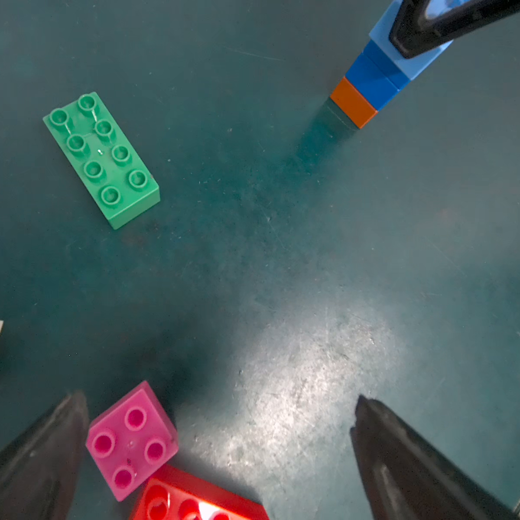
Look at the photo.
How much approach distance remains between the fingertips and the pink brick @ (131, 439), in millimetres?
About 18 mm
Determine if the end effector, advanced 200 mm along its pointing direction, would still be short of the green brick @ (108, 165). (Y/N)
N
Is the pink brick @ (131, 439) on the gripper's right or left side?
Left
Looking down the gripper's axis, how far ahead of the tips is the blue block @ (365, 76), in millimetres?
About 143 mm
what's the side-to-side gap from the fingers to the green brick @ (108, 165)
(Unit: millimetres)
Left 60 mm
I need to point straight at the blue block @ (365, 76). How much left/right, how much up/down, in millimetres?
Right 88 mm; up 98 mm
